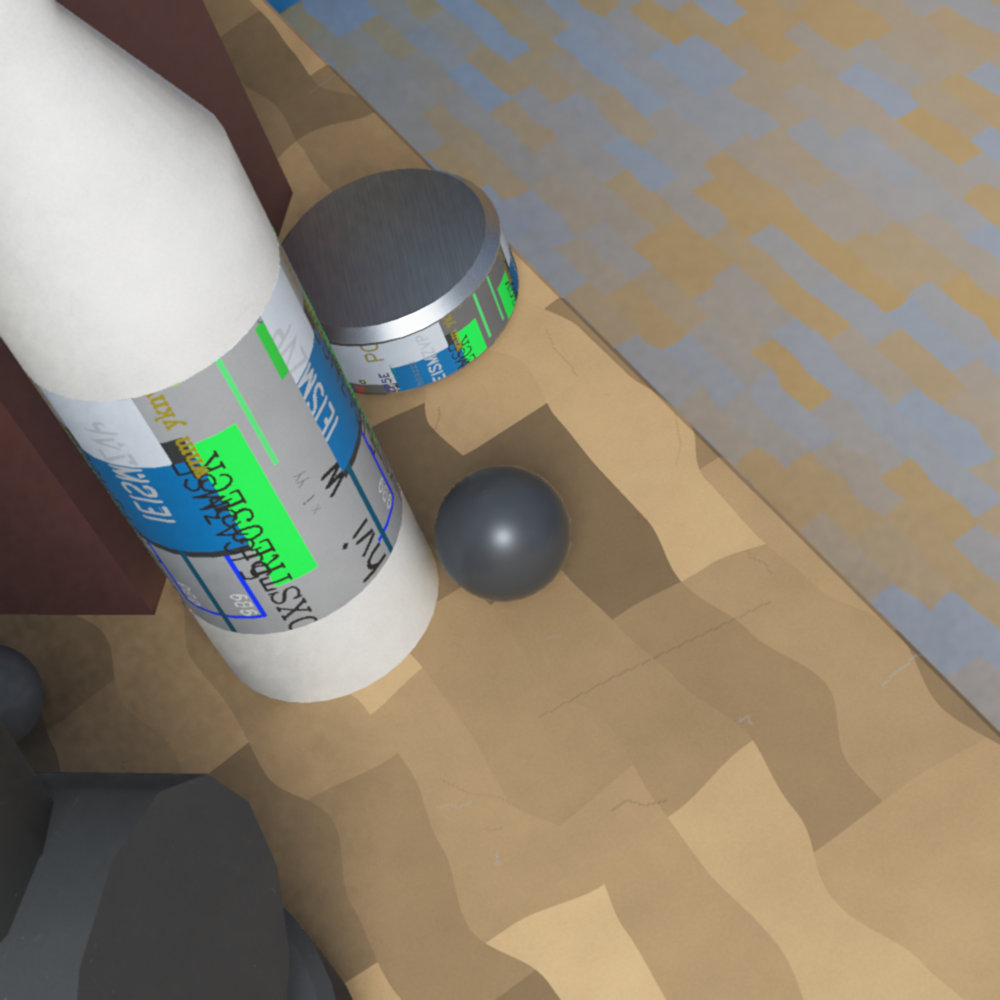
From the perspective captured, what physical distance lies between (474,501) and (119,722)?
0.141 metres

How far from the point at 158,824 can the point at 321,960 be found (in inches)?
4.19

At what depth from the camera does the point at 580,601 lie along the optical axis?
0.589 meters

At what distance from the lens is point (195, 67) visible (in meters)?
0.665

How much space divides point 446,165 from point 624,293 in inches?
12.60

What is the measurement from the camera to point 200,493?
50.8cm

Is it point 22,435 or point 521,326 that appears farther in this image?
point 521,326

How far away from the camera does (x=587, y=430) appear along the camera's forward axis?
631 millimetres

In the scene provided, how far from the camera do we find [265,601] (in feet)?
1.798

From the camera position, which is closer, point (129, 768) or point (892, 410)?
point (129, 768)

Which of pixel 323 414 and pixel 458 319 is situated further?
pixel 458 319

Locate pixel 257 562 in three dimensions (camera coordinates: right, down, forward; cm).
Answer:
(-6.9, 1.8, 53.4)

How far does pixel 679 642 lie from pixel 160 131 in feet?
0.738

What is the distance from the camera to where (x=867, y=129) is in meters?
2.006

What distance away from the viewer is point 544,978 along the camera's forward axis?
0.516 meters

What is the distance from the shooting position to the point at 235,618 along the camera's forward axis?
1.828 feet

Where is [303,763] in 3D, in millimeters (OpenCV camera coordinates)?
(-61, 81, 579)
